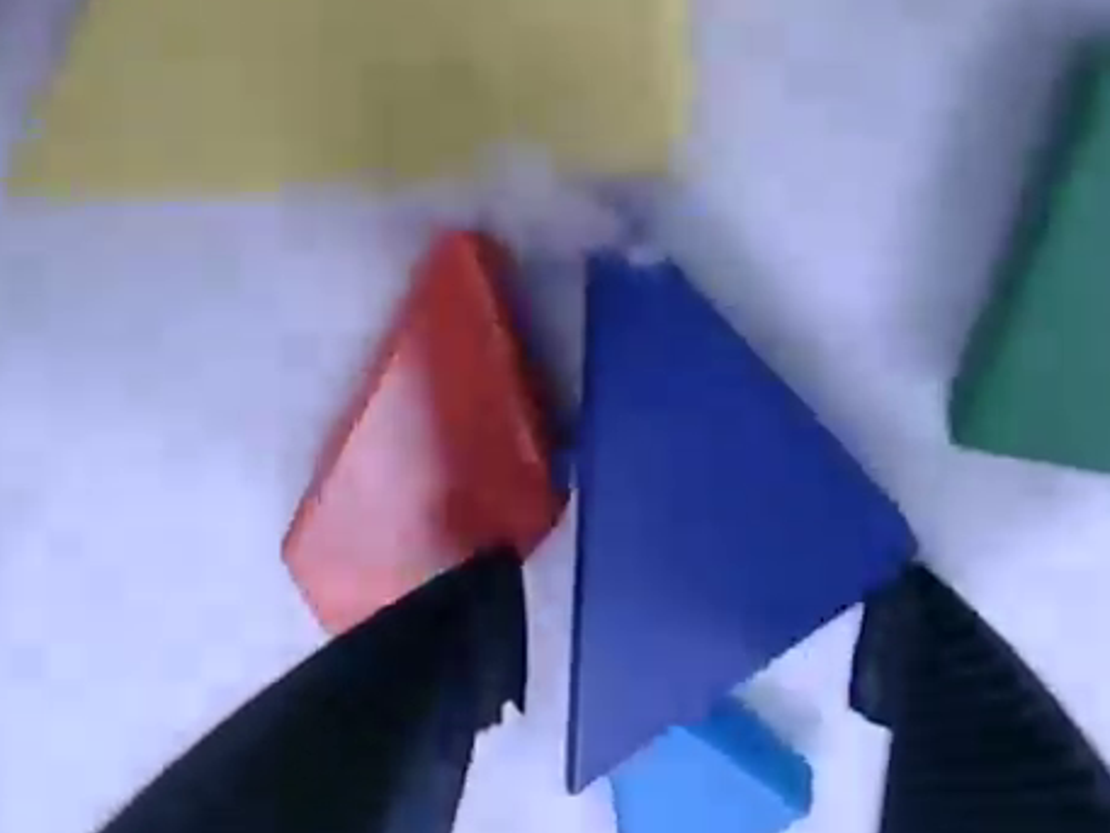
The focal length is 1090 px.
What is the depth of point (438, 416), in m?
0.112
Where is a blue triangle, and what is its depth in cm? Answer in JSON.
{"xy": [732, 525], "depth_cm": 10.9}
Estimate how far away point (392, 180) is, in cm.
10.5
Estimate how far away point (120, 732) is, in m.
0.165
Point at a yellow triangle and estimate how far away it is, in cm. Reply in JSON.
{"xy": [326, 3], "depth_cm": 9.6}
